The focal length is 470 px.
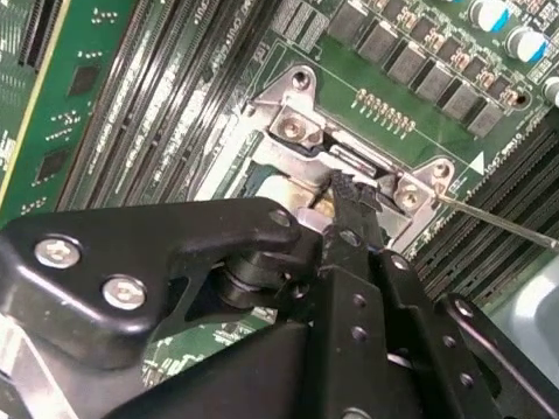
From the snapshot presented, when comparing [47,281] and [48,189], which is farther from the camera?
[48,189]

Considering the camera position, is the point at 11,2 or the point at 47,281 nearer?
the point at 47,281

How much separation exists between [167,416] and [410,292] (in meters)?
0.069

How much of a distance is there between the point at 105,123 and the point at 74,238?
0.278ft

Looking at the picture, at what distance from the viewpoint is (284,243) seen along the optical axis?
0.107m

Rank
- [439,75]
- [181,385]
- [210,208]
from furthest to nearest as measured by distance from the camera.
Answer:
[439,75], [210,208], [181,385]

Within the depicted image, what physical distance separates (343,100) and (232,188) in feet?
0.154

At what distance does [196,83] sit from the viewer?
0.470 ft

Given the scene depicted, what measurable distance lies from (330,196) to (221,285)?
59 millimetres

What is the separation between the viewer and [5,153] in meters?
0.161

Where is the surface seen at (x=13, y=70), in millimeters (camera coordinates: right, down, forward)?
(-80, -42, 146)

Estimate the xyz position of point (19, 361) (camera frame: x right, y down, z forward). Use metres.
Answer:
(-0.038, 0.022, 0.069)

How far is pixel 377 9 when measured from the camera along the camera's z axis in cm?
12.9

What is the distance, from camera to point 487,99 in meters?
0.140

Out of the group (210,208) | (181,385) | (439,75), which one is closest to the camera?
(181,385)

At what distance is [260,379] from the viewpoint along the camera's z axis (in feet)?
0.230

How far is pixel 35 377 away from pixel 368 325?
0.054 meters

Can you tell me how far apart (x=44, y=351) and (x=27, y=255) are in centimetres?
1.4

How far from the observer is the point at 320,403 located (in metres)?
0.063

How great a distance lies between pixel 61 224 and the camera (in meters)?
0.076

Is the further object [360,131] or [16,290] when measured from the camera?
[360,131]

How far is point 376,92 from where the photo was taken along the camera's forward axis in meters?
0.143

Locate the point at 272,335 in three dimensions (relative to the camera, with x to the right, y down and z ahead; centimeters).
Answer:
(-0.1, 2.2, 8.0)
